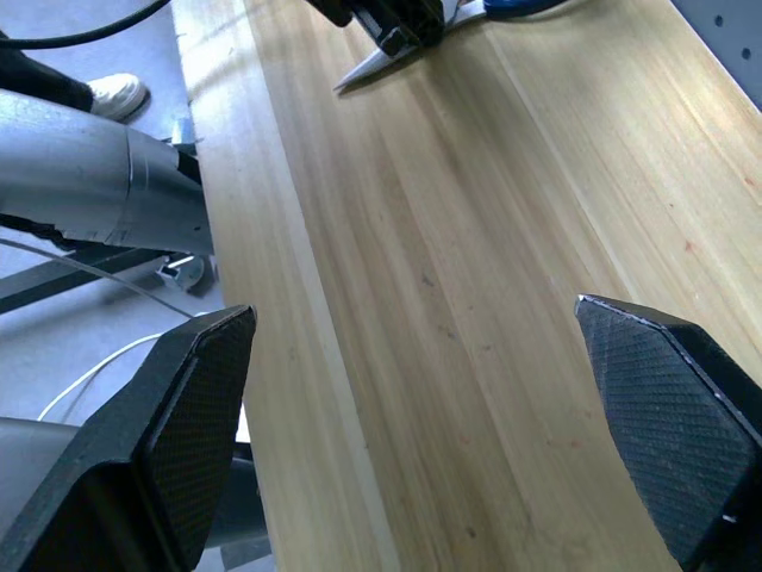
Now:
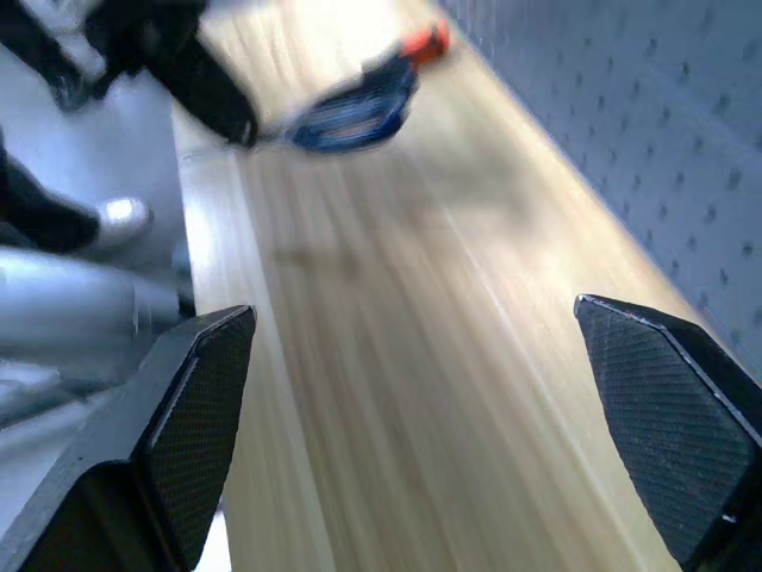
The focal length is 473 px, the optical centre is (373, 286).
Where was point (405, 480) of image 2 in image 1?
[435, 329]
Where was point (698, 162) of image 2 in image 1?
out of view
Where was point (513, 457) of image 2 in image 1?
[559, 306]
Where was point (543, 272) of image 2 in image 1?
[605, 104]
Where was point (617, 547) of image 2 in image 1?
hidden
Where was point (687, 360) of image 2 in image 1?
on the gripper
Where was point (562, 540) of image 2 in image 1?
hidden
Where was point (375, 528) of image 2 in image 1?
[401, 377]
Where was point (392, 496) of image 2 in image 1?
[420, 344]
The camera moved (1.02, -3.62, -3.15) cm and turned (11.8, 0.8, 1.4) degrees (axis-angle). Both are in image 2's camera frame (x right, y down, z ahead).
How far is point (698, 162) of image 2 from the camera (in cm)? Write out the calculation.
Match in image 1: out of view, so can't triangulate
Depth ≈ 23.8 cm
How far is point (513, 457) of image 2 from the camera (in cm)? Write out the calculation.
Match in image 1: (559, 306)
Lens distortion: small
Corrected for the turn = (559, 306) rotated by (-11.8, -0.8, -1.4) degrees = (558, 401)
Shift in y = 401 - 457 = -56 px
Pixels from centre = 401 - 286 = 115 px
Depth = (focal length × move down - pixels from centre × move ahead) / shift = (473 × (-3.62) - 115 × (-3.15)) / (-56) = (-1712.26 - (-362.25)) / (-56) = -1350.01 / (-56) = 24.1 cm
